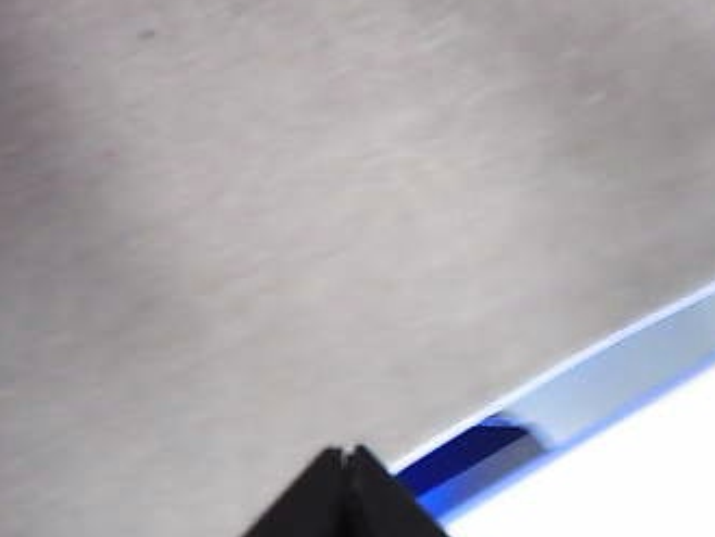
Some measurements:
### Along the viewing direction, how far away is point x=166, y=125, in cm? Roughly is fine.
Approximately 36 cm.

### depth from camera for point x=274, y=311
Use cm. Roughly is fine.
Somewhere near 36 cm.

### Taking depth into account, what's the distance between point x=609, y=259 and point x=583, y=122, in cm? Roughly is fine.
They're about 6 cm apart.

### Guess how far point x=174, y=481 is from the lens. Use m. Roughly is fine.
It's about 0.33 m away.

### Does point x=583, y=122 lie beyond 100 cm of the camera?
No.

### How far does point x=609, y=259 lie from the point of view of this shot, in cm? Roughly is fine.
40 cm from the camera.

